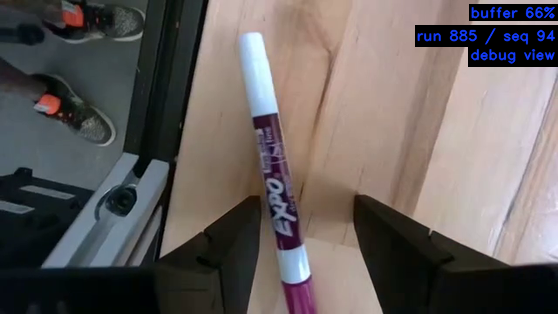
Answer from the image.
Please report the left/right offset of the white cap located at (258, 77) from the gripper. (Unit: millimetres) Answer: left 19 millimeters
